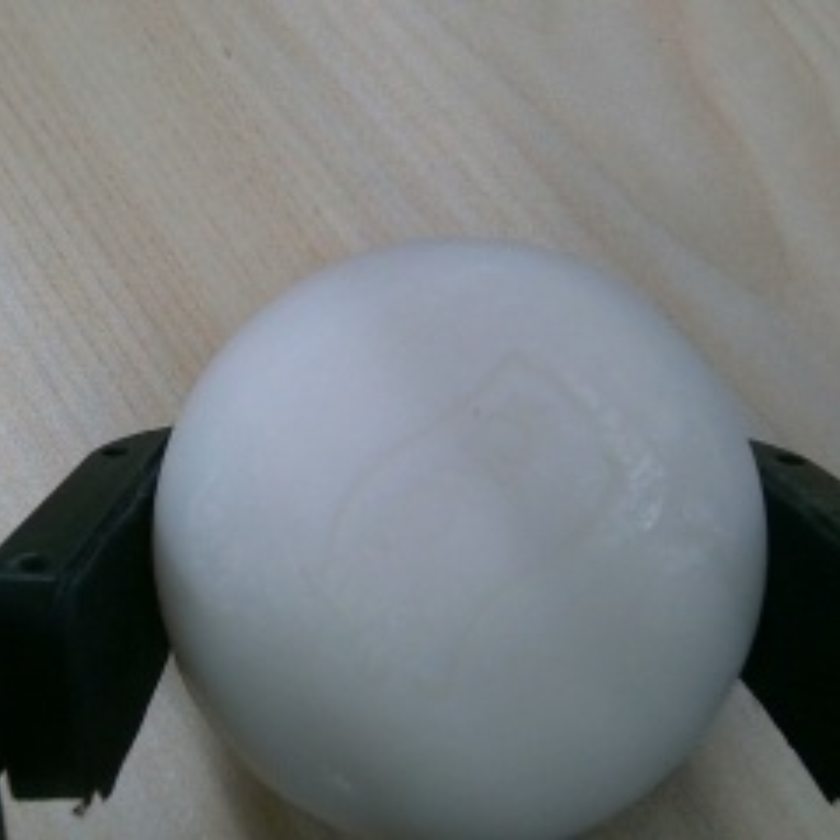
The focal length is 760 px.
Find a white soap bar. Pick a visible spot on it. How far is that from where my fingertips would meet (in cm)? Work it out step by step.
Where the fingertips would meet: pixel (423, 464), depth: about 11.2 cm
White soap bar: pixel (460, 526), depth: about 6.7 cm
Ahead = object depth - fingertip depth = 6.7 - 11.2 = -4.5 cm
Right of the fingertips: about 0.0 cm
Down from the fingertips: about 0.3 cm
Total distance = sqrt(ahead^2 + right^2 + down^2) = sqrt((-4.5)^2 + 0.0^2 + 0.3^2) = 4.5 cm
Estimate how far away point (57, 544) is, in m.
0.068
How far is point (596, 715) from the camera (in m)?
0.067
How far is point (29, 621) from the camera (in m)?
0.064
